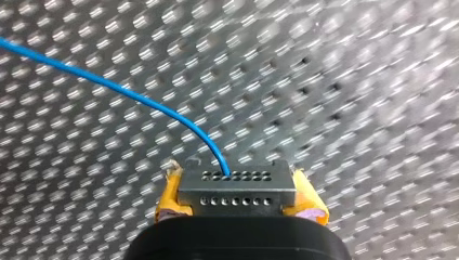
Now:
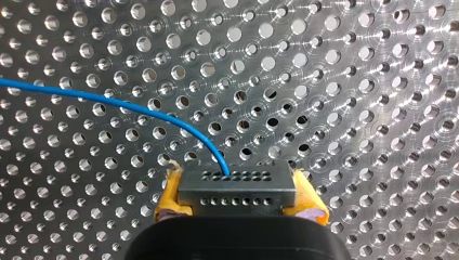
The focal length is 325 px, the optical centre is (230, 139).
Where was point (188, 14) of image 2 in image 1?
out of view
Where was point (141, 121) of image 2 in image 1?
[189, 64]
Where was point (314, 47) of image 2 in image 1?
out of view
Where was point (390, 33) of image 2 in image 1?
out of view
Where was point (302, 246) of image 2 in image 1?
on the gripper
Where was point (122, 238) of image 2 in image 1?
hidden
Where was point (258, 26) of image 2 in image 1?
out of view
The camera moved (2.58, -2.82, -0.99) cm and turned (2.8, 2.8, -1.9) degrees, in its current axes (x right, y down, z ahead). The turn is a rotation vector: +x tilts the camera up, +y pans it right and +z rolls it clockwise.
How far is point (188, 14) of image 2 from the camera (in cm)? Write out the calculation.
In image 1: out of view, so can't triangulate
Depth ≈ 20.7 cm
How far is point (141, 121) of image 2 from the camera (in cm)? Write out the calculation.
In image 1: (189, 64)
Lens distortion: small
Corrected for the turn = (189, 64) rotated by (-2.8, -2.8, 1.9) degrees = (176, 79)
Disparity in y = 79 - 121 = -42 px
Pixels from centre = 79 - 139 = -60 px
Depth = (focal length · move down - pixels from centre · move ahead) / disparity = (325 · (-2.82) - (-60) · (-0.99)) / (-42) = (-916.5 - 59.4) / (-42) = -975.9 / (-42) = 23.2 cm
